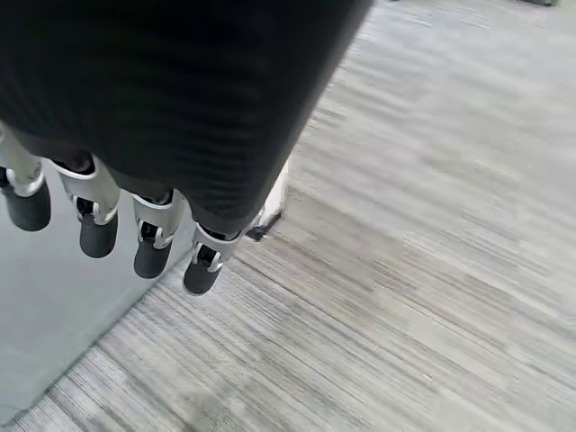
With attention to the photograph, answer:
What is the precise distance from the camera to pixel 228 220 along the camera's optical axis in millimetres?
89

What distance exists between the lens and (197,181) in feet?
0.225

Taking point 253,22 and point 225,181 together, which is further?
point 225,181

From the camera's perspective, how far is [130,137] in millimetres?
56

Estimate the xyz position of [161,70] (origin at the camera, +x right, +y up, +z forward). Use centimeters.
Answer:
(-1.7, 2.4, 4.4)

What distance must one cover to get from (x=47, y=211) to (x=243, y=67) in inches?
4.96

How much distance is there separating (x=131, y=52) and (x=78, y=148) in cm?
3.8

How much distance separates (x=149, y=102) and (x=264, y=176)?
32mm

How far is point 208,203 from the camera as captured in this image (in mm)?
80

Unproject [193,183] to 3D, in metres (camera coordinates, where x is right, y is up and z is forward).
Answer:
(-0.020, 0.012, 0.070)

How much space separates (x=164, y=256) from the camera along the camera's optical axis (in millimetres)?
153

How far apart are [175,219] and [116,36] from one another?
97 mm

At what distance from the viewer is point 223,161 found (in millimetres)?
62

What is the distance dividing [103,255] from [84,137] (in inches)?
4.28

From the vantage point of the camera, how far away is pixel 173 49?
0.041m

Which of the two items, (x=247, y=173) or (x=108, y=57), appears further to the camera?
(x=247, y=173)

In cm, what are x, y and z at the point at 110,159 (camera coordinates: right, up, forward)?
(-3.6, 1.5, 6.2)

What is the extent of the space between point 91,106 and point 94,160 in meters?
0.045

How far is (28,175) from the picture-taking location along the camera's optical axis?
100mm

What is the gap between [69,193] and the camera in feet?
0.367

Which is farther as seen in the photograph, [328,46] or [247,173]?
[247,173]
